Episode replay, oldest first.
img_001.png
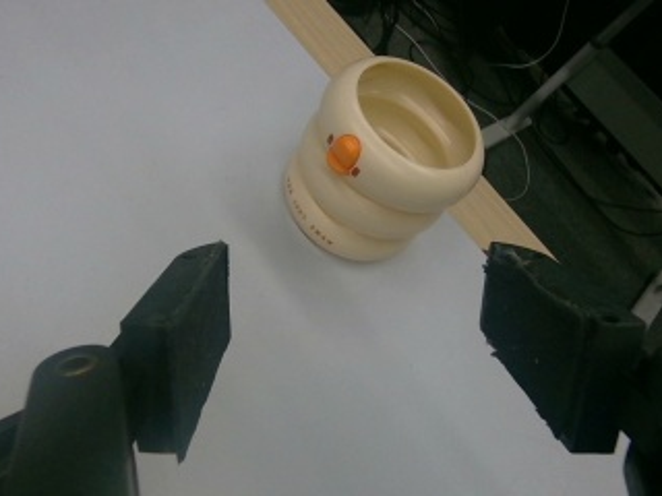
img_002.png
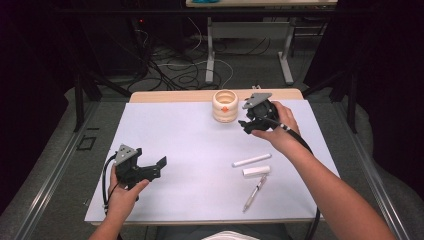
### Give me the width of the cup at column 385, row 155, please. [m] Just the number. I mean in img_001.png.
0.093

